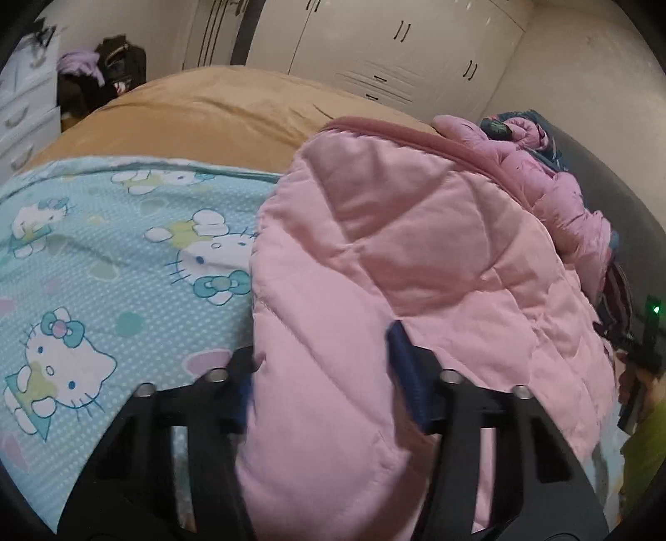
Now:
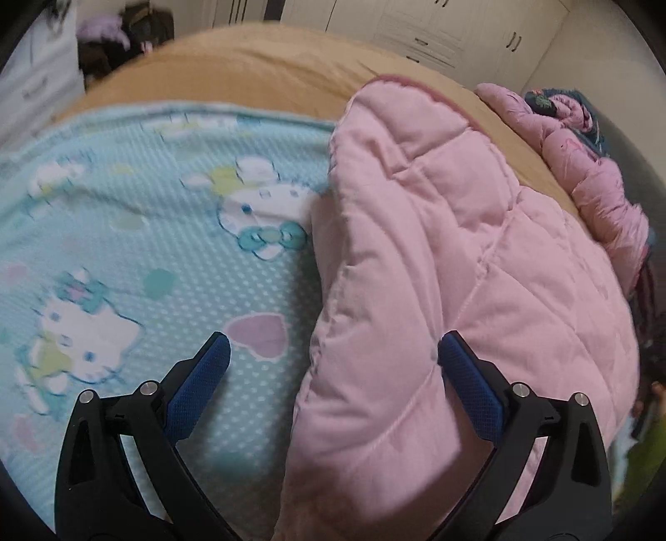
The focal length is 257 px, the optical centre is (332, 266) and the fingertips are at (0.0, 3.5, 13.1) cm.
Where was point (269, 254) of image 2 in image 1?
[219, 300]
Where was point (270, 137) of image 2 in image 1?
[223, 192]
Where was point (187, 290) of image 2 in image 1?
[152, 331]
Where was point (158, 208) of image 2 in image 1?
[126, 259]
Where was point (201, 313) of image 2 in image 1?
[164, 349]
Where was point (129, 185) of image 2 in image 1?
[101, 237]
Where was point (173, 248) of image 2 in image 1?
[140, 295]
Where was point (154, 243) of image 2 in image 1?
[124, 290]
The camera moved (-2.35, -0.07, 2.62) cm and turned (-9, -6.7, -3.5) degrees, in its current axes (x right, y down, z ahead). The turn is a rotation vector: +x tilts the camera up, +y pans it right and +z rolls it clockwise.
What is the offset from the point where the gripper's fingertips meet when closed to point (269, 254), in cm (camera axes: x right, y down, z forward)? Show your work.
Match in image 1: (219, 300)
Lens distortion: too large to triangulate
Estimated depth ≈ 17.2 cm
Right of the camera = (x - centre x) * depth / focal length = (269 - 332) * 17.2 / 257 = -4.2 cm
Down from the camera = (y - centre y) * depth / focal length = (254 - 266) * 17.2 / 257 = -0.8 cm
From the fingertips = (right, down, depth) - fingertips = (-4.2, -0.8, 17.2) - (0.0, 3.5, 13.1) = (-4.2, -4.3, 4.1) cm
Between the fingers? no
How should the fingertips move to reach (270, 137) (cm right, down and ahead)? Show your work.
Match in image 1: (223, 192)
Lens distortion: too large to triangulate
Estimated depth ≈ 23.6 cm
Right of the camera ≈ -6.4 cm
Down from the camera ≈ -13.3 cm
From the fingertips = (right, down, depth) - fingertips = (-6.4, -13.3, 23.6) - (0.0, 3.5, 13.1) = (-6.4, -16.8, 10.5) cm
Between the fingers? no
